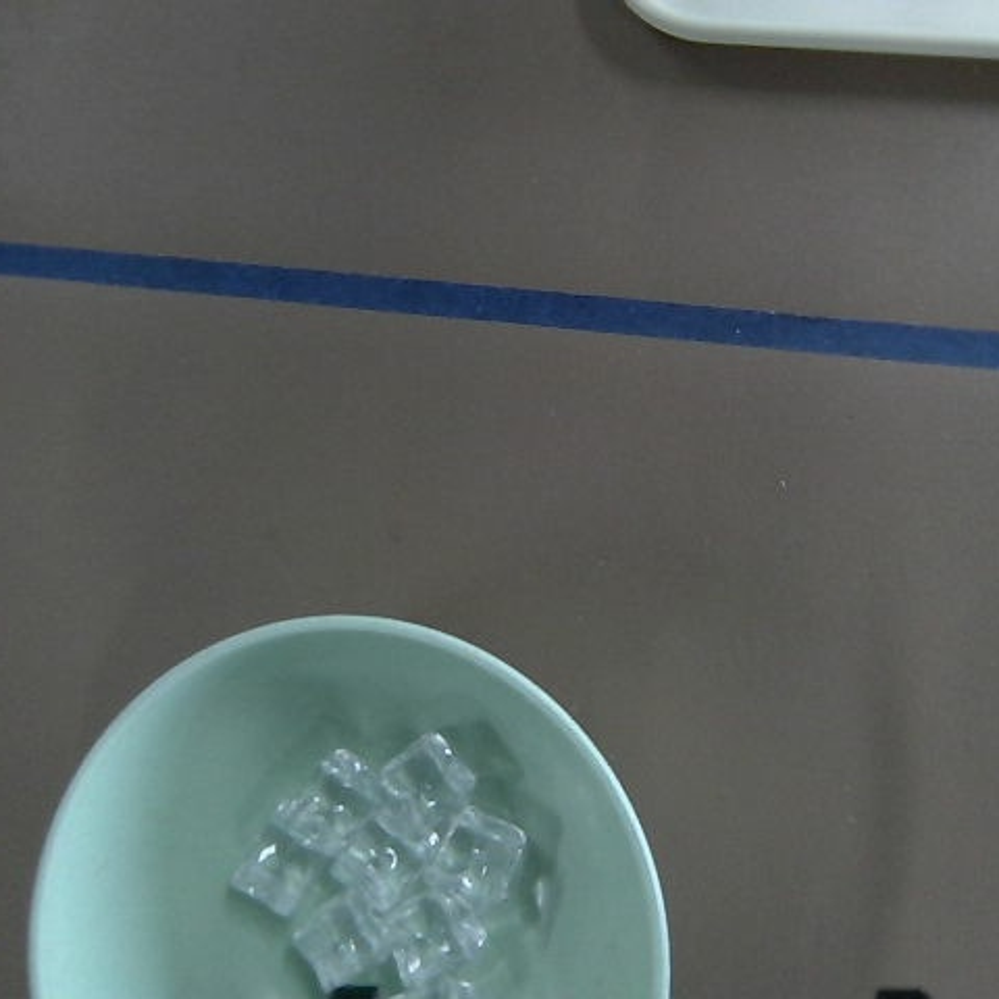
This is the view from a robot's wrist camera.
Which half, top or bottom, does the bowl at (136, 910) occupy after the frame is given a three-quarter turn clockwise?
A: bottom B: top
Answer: A
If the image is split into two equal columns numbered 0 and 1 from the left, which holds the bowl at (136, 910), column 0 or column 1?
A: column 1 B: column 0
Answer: B
